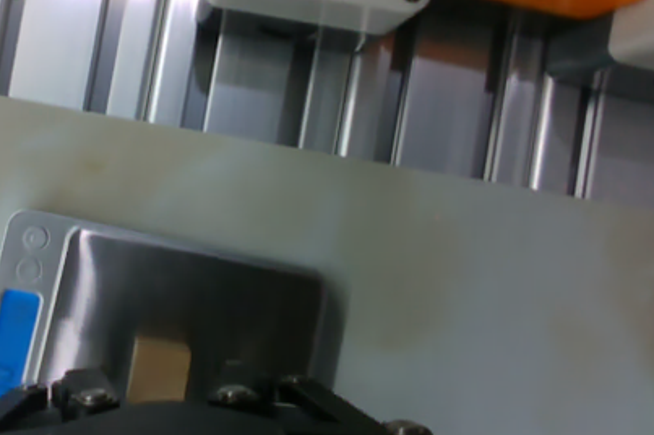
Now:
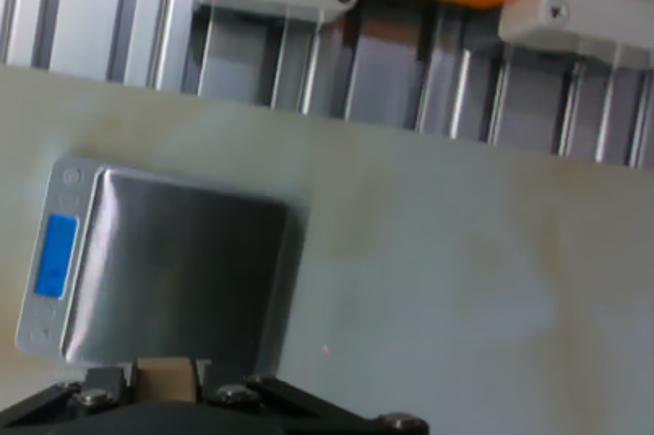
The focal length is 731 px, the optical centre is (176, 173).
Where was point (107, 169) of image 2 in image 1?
[83, 228]
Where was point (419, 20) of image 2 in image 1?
[489, 37]
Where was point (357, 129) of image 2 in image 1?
[412, 175]
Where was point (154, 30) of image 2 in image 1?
[148, 46]
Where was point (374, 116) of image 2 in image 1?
[432, 162]
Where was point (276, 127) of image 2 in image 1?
[305, 173]
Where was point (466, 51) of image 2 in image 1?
[549, 78]
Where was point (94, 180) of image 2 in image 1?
[65, 243]
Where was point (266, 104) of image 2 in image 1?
[292, 145]
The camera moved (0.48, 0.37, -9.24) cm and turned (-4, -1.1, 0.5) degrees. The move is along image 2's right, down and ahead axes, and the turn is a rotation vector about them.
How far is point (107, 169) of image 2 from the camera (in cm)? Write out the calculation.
Same point in image 1: (83, 228)
Lens distortion: small
Corrected for the turn = (83, 228) rotated by (4, 1.1, -0.5) degrees = (98, 178)
Parallax in x = 98 − 107 = -9 px, too small to triangulate
Depth by eye ≈ 36.9 cm
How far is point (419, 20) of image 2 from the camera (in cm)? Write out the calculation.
Same point in image 1: (489, 37)
Lens distortion: small
Corrected for the turn = (489, 37) rotated by (4, 1.1, -0.5) degrees = (509, -21)
Parallax in x = 509 − 419 = 90 px
Pixels from centre = 509 − 176 = 333 px
Depth = (focal length × move right − pixels from centre × move ahead) / parallax = (731 × 0.48 − 333 × (-9.24)) / 90 = (350.88 − (-3076.92)) / 90 = 3427.8 / 90 = 38.1 cm
